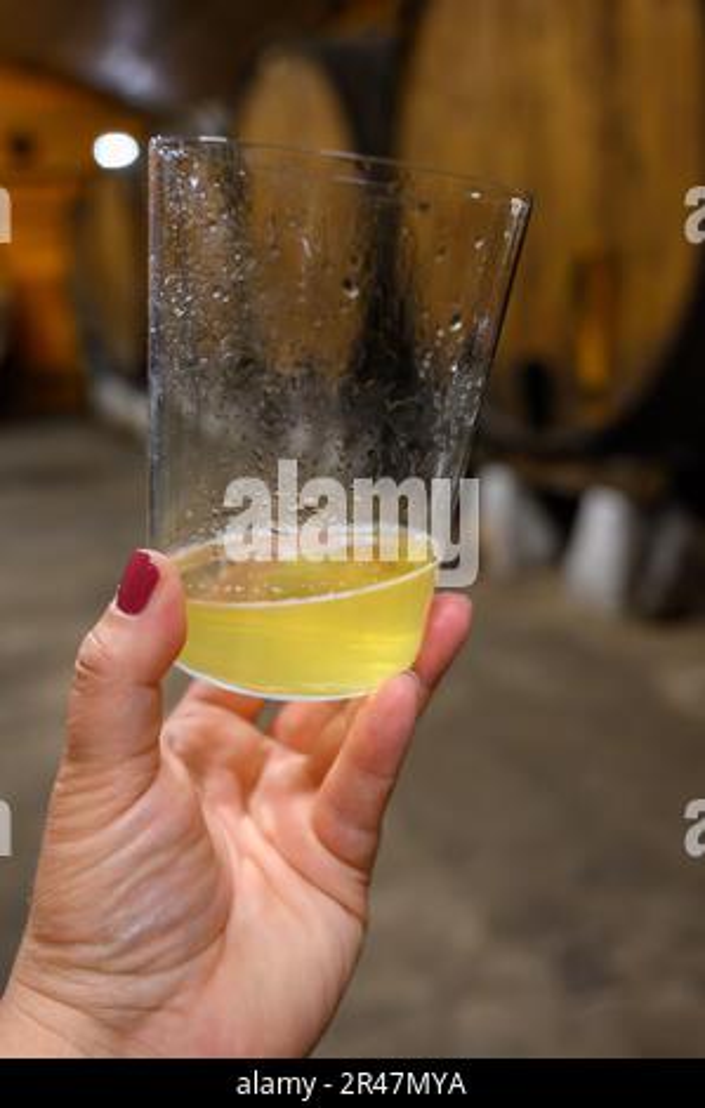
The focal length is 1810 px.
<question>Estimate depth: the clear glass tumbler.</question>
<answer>About 41.7 cm.</answer>
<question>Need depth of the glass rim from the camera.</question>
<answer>About 39.8 cm.</answer>
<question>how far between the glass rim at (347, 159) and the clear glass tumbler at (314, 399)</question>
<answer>About 5.5 cm.</answer>
